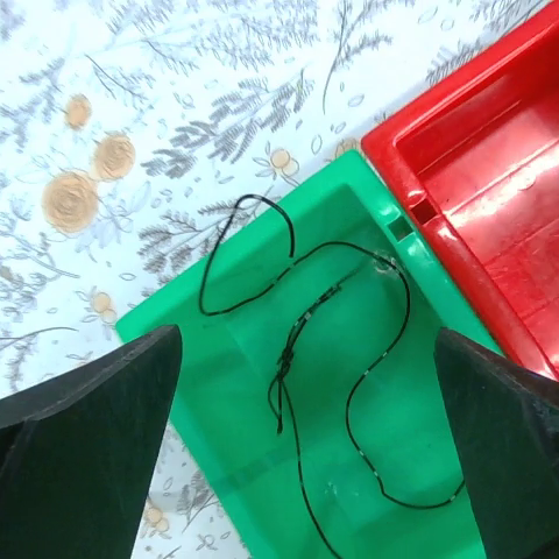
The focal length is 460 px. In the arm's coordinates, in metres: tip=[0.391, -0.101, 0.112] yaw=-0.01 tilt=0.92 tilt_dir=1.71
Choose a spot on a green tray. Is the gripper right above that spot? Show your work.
Green tray: pixel (224, 419)
Spot straight below the gripper: (345, 322)
Offset right in the picture ≈ -0.045 m
Offset up in the picture ≈ -0.039 m
Picture right, in the arm's axes = (cos(yaw), sin(yaw)) = (cos(-0.01), sin(-0.01)) = (1.000, -0.010)
Picture up, in the arm's axes = (-sin(yaw), cos(yaw)) = (0.010, 1.000)
Move = offset right × picture right + offset up × picture up = -0.045 × (1.000, -0.010) + (-0.039) × (0.010, 1.000) = (-0.045, -0.039) m
Target = tip + move = (0.391, -0.101) + (-0.045, -0.039) = (0.346, -0.140) m
Length of the move = √((-0.045)² + (-0.039)²) = 0.060 m
Lined up (within 0.02 m)? 0.060 ≥ 0.02, so no
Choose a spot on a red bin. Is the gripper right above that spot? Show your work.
Red bin: pixel (539, 168)
Spot straight below the gripper: (345, 322)
Offset right in the picture ≈ 0.095 m
Offset up in the picture ≈ 0.076 m
Picture right, in the arm's axes = (cos(yaw), sin(yaw)) = (cos(-0.01), sin(-0.01)) = (1.000, -0.010)
Picture up, in the arm's axes = (-sin(yaw), cos(yaw)) = (0.010, 1.000)
Move = offset right × picture right + offset up × picture up = 0.095 × (1.000, -0.010) + 0.076 × (0.010, 1.000) = (0.096, 0.075) m
Target = tip + move = (0.391, -0.101) + (0.096, 0.075) = (0.487, -0.026) m
Length of the move = √(0.096² + 0.075²) = 0.122 m
Lined up (within 0.02 m)? 0.122 ≥ 0.02, so no
